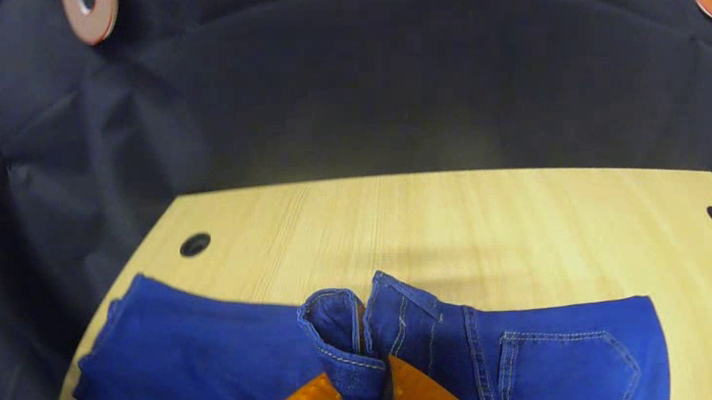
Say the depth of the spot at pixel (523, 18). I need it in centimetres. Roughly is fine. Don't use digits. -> Twenty-six centimetres.
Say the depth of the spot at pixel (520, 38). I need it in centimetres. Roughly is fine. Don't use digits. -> Twenty-nine centimetres.
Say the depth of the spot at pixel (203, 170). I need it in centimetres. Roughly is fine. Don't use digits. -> Fifty-one centimetres.
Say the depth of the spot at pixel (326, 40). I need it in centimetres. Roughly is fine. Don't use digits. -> Thirty-three centimetres.
